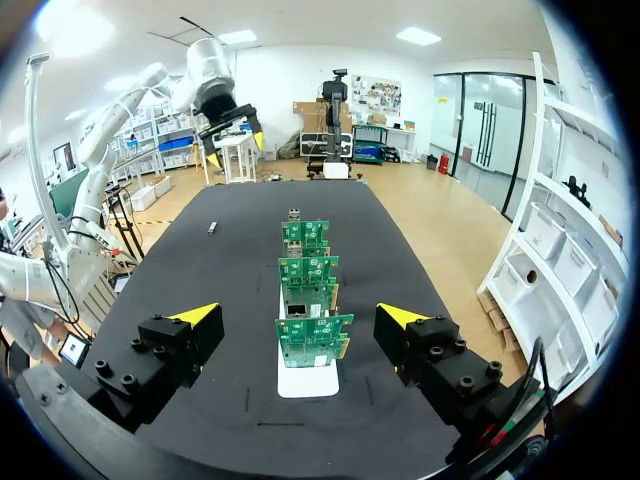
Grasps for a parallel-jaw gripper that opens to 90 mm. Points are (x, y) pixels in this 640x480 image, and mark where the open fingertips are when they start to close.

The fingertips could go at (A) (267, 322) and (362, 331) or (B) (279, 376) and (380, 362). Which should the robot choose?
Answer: A

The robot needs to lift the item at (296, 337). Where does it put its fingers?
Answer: [[270, 327], [357, 326]]

